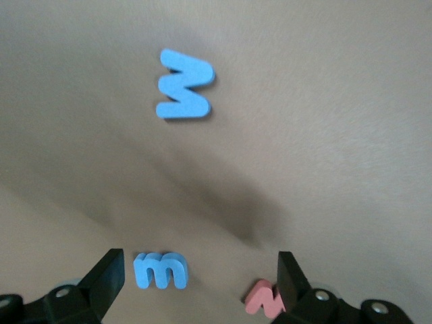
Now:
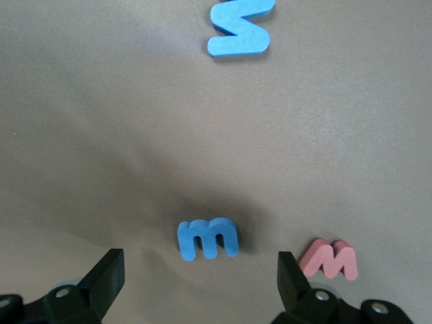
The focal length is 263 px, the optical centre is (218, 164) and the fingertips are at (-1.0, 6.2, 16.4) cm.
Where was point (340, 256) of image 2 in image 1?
[279, 299]
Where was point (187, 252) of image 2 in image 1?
[142, 280]
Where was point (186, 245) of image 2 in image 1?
[141, 274]
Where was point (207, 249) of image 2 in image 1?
[159, 280]
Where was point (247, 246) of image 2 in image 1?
[196, 280]
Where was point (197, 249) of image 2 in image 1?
[150, 279]
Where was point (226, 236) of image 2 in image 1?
[175, 270]
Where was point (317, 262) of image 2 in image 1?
[258, 302]
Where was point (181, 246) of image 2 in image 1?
[136, 275]
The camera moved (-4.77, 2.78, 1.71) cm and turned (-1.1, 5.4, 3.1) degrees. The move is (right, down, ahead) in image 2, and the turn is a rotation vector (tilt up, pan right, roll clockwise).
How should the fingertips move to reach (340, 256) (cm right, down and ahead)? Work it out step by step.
Same point in image 1: (279, 299)
Lens distortion: small
Corrected for the turn = (279, 299) rotated by (1.1, -5.4, -3.1) degrees = (260, 288)
Disparity in x = 260 - 340 = -80 px
Pixels from centre = 260 - 218 = 42 px
Depth = (focal length · move right - pixels from centre · move ahead) / disparity = (263 · (-4.77) - 42 · 1.71) / (-80) = (-1254.51 - 71.82) / (-80) = -1326.33 / (-80) = 16.6 cm
Right of the camera = (x - centre x) · depth / focal length = (340 - 218) · 16.6 / 263 = 7.7 cm
Down from the camera = (y - centre y) · depth / focal length = (256 - 164) · 16.6 / 263 = 5.8 cm
From the fingertips = (right, down, depth) - fingertips = (7.7, 5.8, 16.6) - (-1.0, 6.2, 16.4) = (8.7, -0.4, 0.2) cm
Is that point where the fingertips would close? no
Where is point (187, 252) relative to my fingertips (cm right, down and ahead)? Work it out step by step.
Same point in image 1: (142, 280)
Lens distortion: small
Corrected for the turn = (142, 280) rotated by (1.1, -5.4, -3.1) degrees = (122, 282)
Disparity in x = 122 - 187 = -65 px
Pixels from centre = 122 - 218 = -96 px
Depth = (focal length · move right - pixels from centre · move ahead) / disparity = (263 · (-4.77) - (-96) · 1.71) / (-65) = (-1254.51 - (-164.16)) / (-65) = -1090.35 / (-65) = 16.8 cm
Right of the camera = (x - centre x) · depth / focal length = (187 - 218) · 16.8 / 263 = -2.0 cm
Down from the camera = (y - centre y) · depth / focal length = (252 - 164) · 16.8 / 263 = 5.6 cm
From the fingertips = (right, down, depth) - fingertips = (-2.0, 5.6, 16.8) - (-1.0, 6.2, 16.4) = (-1.0, -0.6, 0.4) cm
Is that point where the fingertips would close? yes
